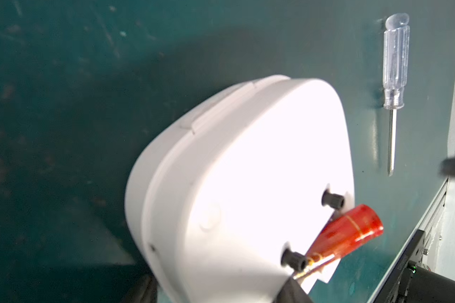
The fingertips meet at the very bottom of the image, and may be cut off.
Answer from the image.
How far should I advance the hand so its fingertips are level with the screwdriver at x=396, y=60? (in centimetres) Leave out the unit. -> 14.9
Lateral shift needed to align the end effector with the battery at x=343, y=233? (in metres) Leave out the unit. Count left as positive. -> -0.056
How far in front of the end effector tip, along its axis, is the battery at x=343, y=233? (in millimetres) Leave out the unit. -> 17
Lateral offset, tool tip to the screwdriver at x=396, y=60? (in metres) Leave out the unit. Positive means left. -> -0.150
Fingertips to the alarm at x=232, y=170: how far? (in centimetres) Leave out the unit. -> 5.5
